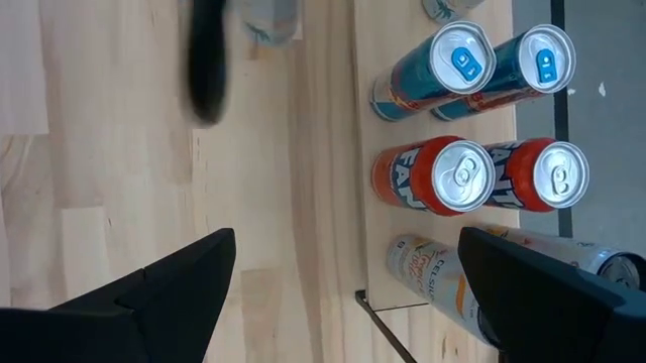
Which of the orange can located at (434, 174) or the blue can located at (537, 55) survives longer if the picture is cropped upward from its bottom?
The blue can.
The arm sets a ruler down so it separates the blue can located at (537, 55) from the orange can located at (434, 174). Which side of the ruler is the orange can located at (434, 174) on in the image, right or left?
Left.
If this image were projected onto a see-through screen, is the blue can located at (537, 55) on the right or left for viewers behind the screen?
Left.
